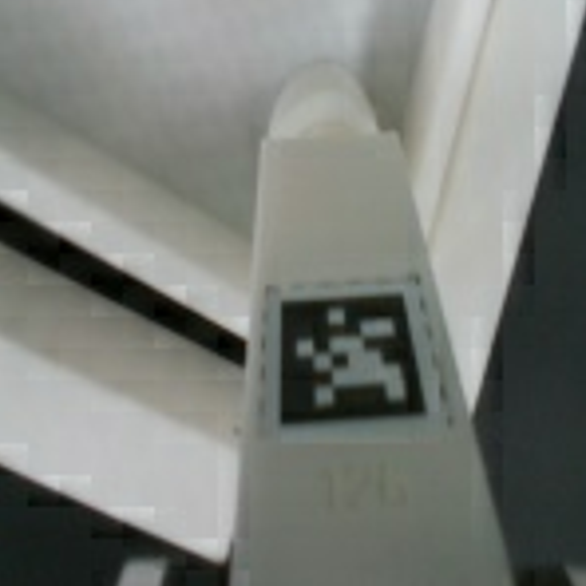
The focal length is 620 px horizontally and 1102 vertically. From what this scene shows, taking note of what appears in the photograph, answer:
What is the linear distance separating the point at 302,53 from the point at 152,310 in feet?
0.201

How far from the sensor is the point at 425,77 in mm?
166

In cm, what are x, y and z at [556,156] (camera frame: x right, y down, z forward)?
(7.9, -2.3, 18.4)

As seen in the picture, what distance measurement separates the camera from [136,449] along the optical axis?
0.567 feet

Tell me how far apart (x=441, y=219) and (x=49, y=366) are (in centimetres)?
10.5

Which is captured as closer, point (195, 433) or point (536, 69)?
point (536, 69)

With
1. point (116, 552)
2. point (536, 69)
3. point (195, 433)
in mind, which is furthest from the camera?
point (116, 552)

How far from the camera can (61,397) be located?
17.0 centimetres

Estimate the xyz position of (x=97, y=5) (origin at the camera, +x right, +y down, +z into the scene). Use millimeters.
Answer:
(-53, -44, 172)

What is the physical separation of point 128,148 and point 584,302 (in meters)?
0.141

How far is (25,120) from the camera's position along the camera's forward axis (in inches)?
6.94

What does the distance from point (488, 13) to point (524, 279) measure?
0.062 metres

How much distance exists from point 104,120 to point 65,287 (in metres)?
0.028

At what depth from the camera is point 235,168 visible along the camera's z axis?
18.1 centimetres

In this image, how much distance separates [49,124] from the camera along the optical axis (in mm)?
178

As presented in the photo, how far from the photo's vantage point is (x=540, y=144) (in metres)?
0.154

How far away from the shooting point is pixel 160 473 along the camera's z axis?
0.572ft

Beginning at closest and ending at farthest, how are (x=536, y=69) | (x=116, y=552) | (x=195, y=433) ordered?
1. (x=536, y=69)
2. (x=195, y=433)
3. (x=116, y=552)

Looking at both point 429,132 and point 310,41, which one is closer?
point 429,132

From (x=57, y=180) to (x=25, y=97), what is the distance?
1.6 cm

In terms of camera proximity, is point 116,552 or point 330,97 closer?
point 330,97

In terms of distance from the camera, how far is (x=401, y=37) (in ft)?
0.572

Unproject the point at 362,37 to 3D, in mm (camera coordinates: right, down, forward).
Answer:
(19, -40, 174)
